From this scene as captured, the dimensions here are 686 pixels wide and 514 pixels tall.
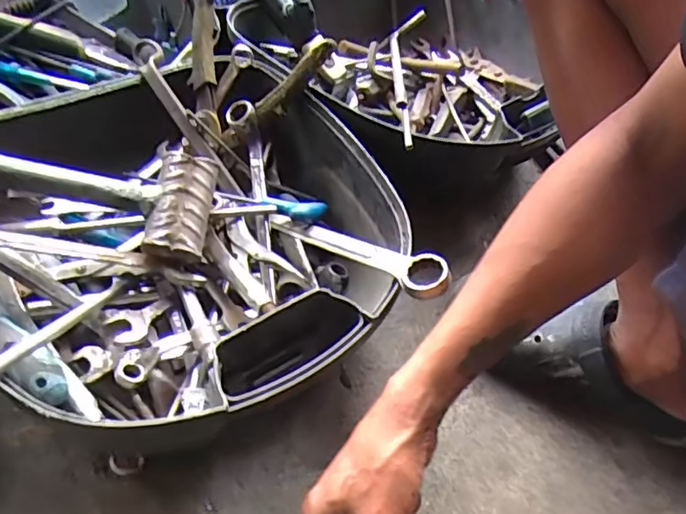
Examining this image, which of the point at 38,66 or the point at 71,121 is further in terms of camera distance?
the point at 38,66

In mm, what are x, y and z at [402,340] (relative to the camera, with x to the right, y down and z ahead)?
(59, 82, 568)

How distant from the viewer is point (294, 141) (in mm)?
624

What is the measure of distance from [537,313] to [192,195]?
1.015 ft

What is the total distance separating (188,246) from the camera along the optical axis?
0.490m

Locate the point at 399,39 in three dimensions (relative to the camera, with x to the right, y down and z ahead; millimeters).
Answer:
(87, -331, 876)

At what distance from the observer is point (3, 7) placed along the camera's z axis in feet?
2.290

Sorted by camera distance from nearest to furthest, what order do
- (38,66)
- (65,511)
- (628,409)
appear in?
1. (65,511)
2. (628,409)
3. (38,66)

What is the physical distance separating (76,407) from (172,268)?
0.131m

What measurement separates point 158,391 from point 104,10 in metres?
0.537

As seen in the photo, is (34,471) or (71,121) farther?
(71,121)

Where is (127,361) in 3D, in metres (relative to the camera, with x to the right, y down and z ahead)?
(-0.172, 0.084, 0.470)

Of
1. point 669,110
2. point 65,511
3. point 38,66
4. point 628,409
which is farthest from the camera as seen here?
point 38,66

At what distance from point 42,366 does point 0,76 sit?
1.304 feet

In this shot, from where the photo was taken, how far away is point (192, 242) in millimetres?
494

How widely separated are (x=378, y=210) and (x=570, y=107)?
0.611 feet

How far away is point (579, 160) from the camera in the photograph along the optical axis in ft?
1.137

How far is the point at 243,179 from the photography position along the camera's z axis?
0.624 metres

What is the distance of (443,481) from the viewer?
0.474m

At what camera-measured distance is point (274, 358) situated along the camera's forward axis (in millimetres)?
433

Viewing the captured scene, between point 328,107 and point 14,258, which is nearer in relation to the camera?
point 14,258

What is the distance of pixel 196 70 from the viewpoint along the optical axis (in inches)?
23.60

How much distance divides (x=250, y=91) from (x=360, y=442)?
439 millimetres
